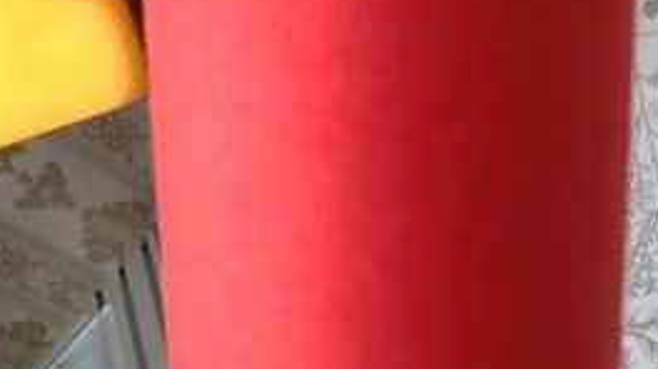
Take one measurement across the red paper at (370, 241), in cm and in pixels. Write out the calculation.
True span ≈ 2.1 cm
Edges: (163, 241), (619, 241)
Apparent span = 619 − 163 = 456 px
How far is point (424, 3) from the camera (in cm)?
3.9
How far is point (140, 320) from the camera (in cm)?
74.4
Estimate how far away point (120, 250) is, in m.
0.806
